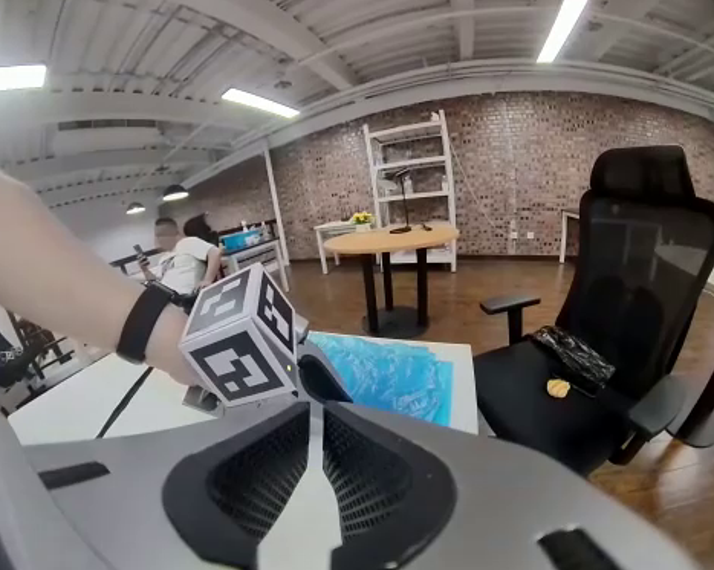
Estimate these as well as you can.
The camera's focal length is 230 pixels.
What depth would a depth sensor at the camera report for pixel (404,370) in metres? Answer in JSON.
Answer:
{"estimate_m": 0.33}
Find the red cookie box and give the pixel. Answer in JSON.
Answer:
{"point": null}
